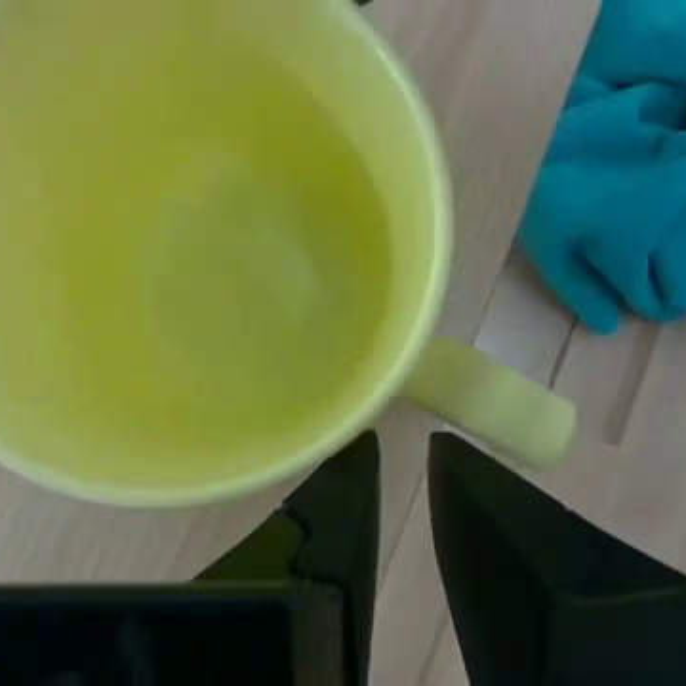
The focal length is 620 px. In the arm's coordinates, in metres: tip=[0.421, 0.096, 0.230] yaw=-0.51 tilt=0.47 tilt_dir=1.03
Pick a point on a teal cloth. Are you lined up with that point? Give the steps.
Teal cloth: at (671, 157)
Spot straight below the gripper: (364, 434)
Error right in the picture ≈ 0.141 m
Error up in the picture ≈ 0.126 m
Picture right, in the arm's axes = (cos(yaw), sin(yaw)) = (cos(-0.51), sin(-0.51)) = (0.873, -0.488)
Picture up, in the arm's axes = (-sin(yaw), cos(yaw)) = (0.488, 0.873)
Move = error right × picture right + error up × picture up = 0.141 × (0.873, -0.488) + 0.126 × (0.488, 0.873) = (0.185, 0.041) m
Target = tip + move = (0.421, 0.096) + (0.185, 0.041) = (0.606, 0.137) m
Distance to move = √(0.185² + 0.041²) = 0.189 m
Lined up (within 0.02 m)? 0.189 ≥ 0.02, so no
